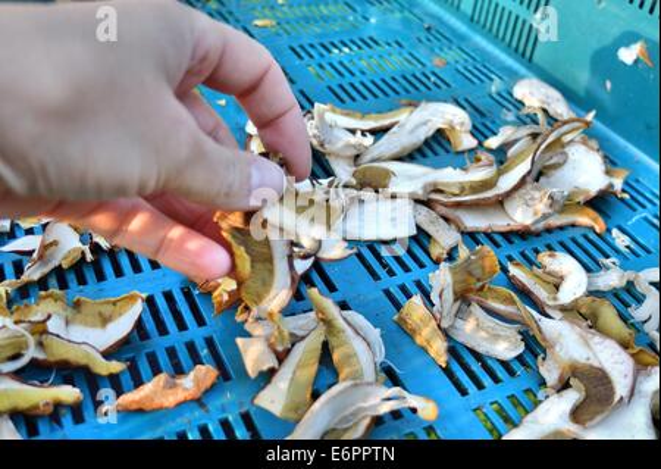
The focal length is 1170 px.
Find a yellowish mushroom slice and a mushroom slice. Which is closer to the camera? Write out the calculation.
Yellowish mushroom slice: at (357, 407), depth: about 44.2 cm
Mushroom slice: at (520, 165), depth: about 55.7 cm
Compare the depths: 44.2 < 55.7
Answer: yellowish mushroom slice
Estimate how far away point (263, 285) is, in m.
0.477
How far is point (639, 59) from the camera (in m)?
0.593
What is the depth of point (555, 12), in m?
0.642
